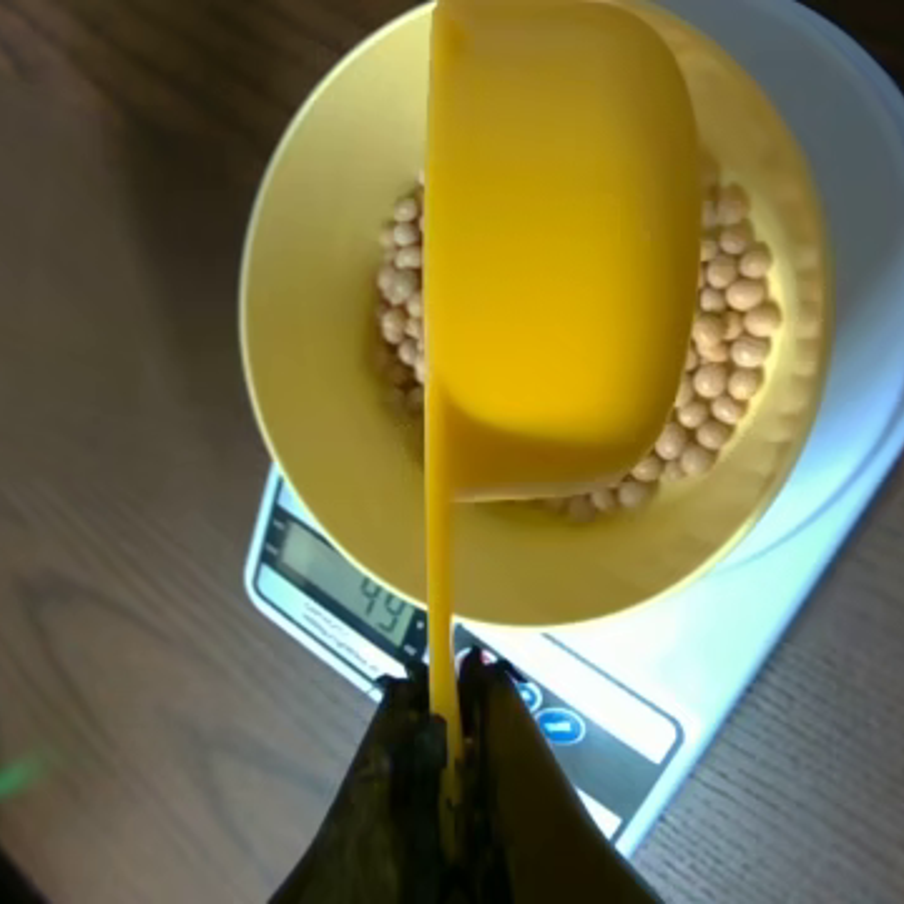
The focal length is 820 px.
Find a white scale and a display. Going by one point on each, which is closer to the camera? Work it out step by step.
White scale: at (631, 689), depth: about 21.4 cm
Display: at (320, 573), depth: about 26.7 cm
Depths: 21.4 < 26.7
Closer: white scale
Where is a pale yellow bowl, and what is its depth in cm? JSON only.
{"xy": [548, 573], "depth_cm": 17.0}
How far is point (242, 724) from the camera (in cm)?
31.9
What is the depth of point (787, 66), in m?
0.16
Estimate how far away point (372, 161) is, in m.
0.18
